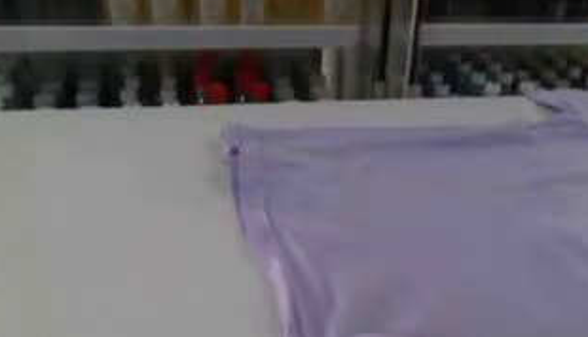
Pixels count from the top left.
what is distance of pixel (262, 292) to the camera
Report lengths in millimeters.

373 millimeters or so.

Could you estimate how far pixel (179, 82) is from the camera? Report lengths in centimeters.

Maybe 126.5 centimeters.

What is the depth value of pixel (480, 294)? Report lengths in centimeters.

About 37.4 centimeters from the camera.

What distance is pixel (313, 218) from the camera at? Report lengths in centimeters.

I'd say 44.5 centimeters.

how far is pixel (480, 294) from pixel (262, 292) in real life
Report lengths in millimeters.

Just about 134 millimeters.

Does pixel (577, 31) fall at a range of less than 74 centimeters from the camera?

no

